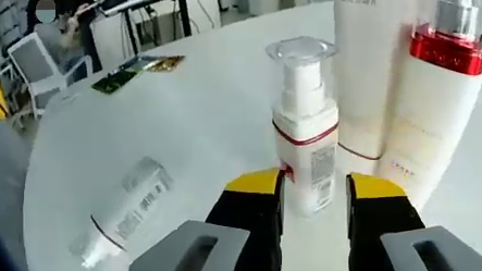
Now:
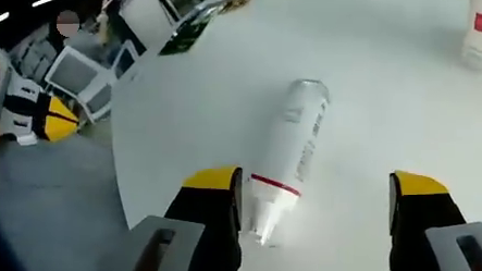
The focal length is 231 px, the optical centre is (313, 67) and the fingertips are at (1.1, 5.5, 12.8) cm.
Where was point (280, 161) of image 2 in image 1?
[108, 215]
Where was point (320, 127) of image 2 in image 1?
[151, 205]
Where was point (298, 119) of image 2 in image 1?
[132, 190]
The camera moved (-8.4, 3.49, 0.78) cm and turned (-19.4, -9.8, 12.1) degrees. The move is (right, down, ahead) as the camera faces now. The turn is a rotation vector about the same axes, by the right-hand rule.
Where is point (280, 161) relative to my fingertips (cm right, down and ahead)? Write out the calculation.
Match in image 1: (108, 215)
Lens distortion: too large to triangulate
Depth by eye ≈ 13.4 cm
Right of the camera ≈ -2.1 cm
Down from the camera ≈ 5.9 cm
From the fingertips = (right, down, depth) - fingertips = (-2.1, 5.9, 13.4) - (1.1, 5.5, 12.8) = (-3.2, 0.4, 0.6) cm
Between the fingers? maybe
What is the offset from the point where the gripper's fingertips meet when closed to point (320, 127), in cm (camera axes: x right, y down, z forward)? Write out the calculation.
Match in image 1: (151, 205)
Lens distortion: too large to triangulate
Depth by eye ≈ 17.3 cm
Right of the camera ≈ 0.5 cm
Down from the camera ≈ 4.7 cm
From the fingertips = (right, down, depth) - fingertips = (0.5, 4.7, 17.3) - (1.1, 5.5, 12.8) = (-0.6, -0.8, 4.5) cm
Between the fingers? no
